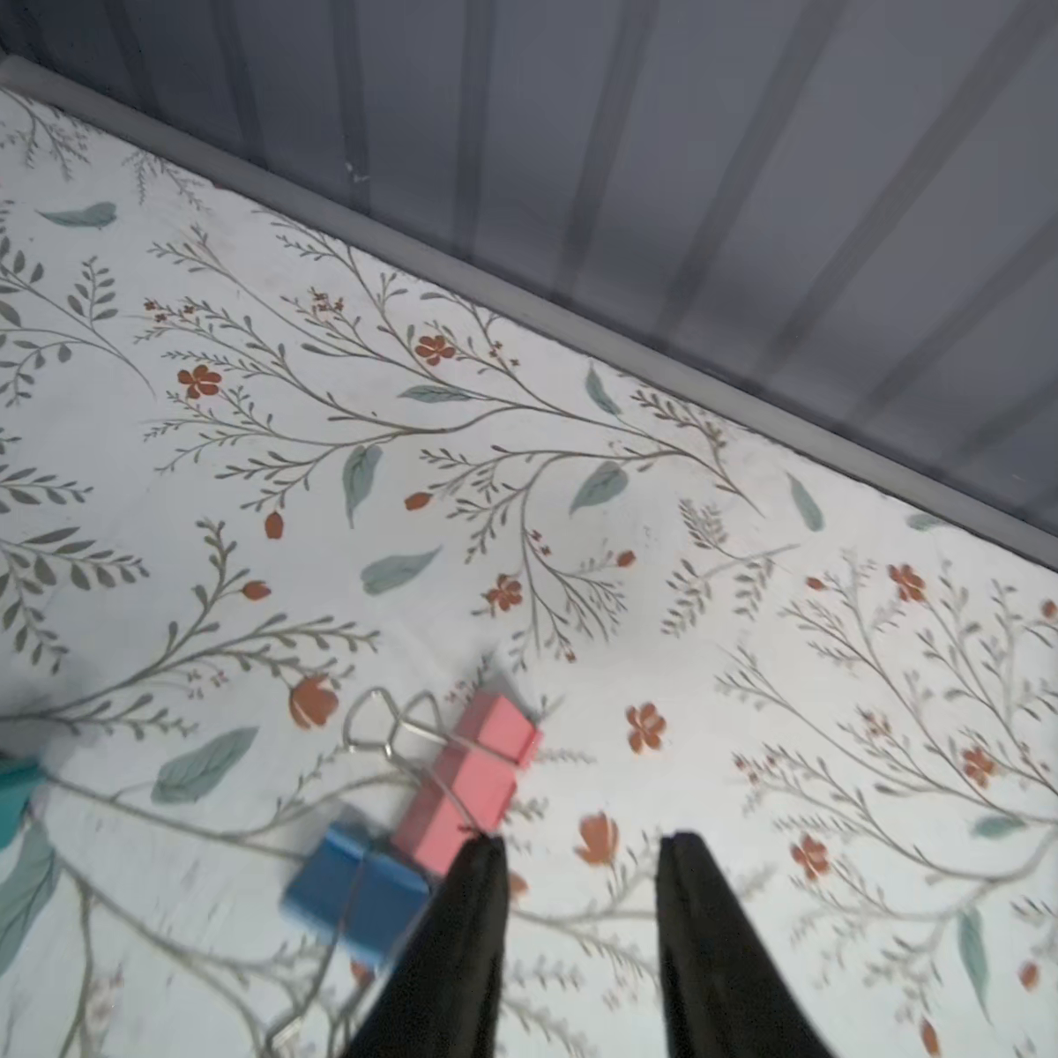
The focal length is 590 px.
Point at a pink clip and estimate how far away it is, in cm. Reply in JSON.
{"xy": [495, 740], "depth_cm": 19.5}
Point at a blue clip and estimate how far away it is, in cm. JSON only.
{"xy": [354, 887], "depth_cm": 17.3}
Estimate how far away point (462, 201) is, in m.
0.291
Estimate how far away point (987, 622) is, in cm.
27.6
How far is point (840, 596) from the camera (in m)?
0.263
